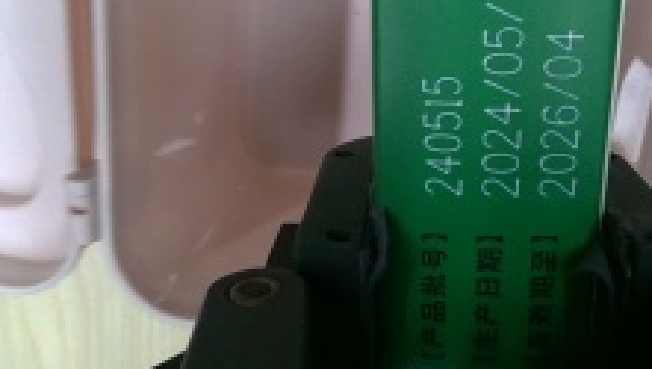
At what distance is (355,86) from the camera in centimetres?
29.8

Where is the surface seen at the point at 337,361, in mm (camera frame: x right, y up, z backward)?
(2, -22, -82)

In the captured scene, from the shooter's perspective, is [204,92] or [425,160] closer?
[425,160]

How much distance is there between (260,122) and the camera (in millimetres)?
310

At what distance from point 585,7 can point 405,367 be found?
0.170ft

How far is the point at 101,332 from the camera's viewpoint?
365mm

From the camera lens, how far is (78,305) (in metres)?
0.361

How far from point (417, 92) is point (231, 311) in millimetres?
33

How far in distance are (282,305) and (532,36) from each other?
0.137 feet

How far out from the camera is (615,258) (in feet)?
0.256

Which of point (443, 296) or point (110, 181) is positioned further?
point (110, 181)

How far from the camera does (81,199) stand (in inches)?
7.54

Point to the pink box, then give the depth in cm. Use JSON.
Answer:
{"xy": [231, 28], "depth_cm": 29.7}

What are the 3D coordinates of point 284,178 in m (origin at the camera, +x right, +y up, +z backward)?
(-0.019, 0.003, -0.315)

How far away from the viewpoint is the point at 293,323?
0.226 ft

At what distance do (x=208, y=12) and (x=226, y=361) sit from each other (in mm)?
247

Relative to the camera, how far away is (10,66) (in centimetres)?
22.3

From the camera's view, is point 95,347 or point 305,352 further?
point 95,347
